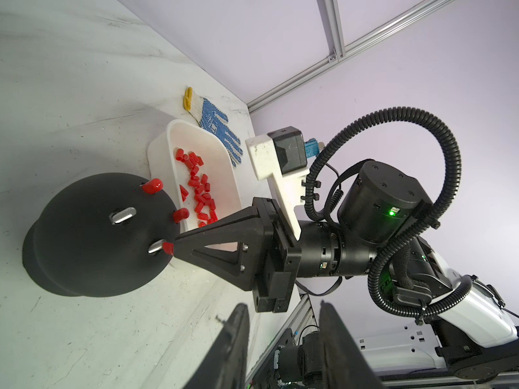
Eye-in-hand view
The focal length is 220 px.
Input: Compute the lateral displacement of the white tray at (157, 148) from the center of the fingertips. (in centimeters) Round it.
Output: For the white tray at (157, 148): 21 centimeters to the left.
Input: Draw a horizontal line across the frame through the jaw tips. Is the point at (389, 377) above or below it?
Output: The point at (389, 377) appears below the jaw tips in the frame.
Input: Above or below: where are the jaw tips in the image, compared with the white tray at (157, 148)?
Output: In the image, the jaw tips are below the white tray at (157, 148).
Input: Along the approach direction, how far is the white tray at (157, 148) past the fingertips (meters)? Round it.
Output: The white tray at (157, 148): 0.28 meters.
